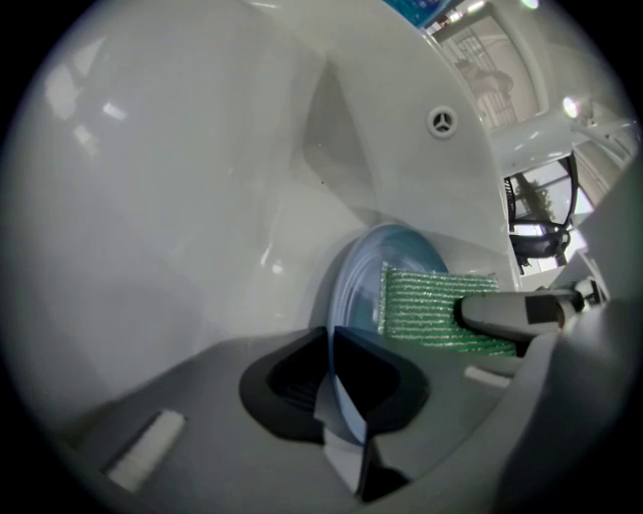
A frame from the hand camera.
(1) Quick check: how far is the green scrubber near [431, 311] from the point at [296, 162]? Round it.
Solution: around 16 centimetres
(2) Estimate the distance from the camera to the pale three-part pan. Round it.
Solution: no pale three-part pan in view
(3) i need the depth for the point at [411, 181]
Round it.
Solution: around 13 centimetres
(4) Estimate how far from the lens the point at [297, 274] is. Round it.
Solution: around 10 centimetres
